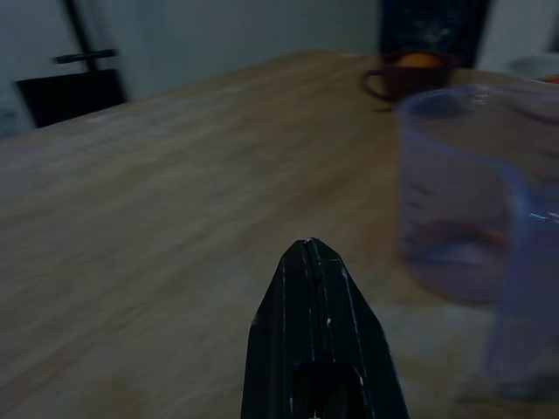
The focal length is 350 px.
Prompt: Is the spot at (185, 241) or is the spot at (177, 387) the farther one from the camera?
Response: the spot at (185, 241)

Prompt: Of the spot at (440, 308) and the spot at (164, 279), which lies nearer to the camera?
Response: the spot at (440, 308)

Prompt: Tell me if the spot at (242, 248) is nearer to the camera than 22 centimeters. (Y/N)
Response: N

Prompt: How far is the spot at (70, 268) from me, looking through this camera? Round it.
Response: about 26 centimeters

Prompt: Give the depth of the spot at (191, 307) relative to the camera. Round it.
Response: about 23 centimeters

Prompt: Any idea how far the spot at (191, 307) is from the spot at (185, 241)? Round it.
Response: about 7 centimeters

